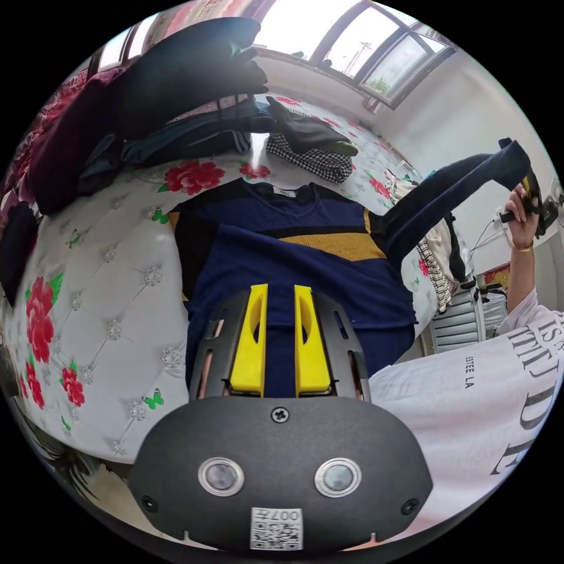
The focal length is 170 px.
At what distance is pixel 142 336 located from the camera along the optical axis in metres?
0.217

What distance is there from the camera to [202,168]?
0.358 metres

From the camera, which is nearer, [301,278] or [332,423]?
[332,423]

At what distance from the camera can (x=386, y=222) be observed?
470mm

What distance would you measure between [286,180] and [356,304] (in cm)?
40.0

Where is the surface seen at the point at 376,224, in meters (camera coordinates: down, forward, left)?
(-0.216, 0.499, -0.321)

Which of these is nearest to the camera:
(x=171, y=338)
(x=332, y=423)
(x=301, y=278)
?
(x=332, y=423)

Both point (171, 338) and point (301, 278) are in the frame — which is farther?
point (301, 278)

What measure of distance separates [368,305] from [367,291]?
0.116 feet

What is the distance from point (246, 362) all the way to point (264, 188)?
42.3 cm

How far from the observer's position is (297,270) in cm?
34.1

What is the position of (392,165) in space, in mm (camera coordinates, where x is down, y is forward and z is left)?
(-1029, 996, -928)

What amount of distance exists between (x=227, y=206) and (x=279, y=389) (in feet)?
1.284

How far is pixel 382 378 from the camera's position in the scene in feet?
0.992

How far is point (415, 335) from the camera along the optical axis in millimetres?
451

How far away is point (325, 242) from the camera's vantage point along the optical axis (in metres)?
0.395

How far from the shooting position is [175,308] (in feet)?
0.825

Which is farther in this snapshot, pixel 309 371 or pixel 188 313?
pixel 188 313

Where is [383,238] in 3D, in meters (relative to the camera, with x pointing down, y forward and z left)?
(-0.161, 0.482, -0.332)

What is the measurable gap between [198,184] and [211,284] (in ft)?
0.905

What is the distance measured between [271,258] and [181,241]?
181 mm

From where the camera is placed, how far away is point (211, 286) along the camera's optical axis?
0.274 m

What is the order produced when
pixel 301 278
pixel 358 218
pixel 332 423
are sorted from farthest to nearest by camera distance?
pixel 358 218 > pixel 301 278 > pixel 332 423
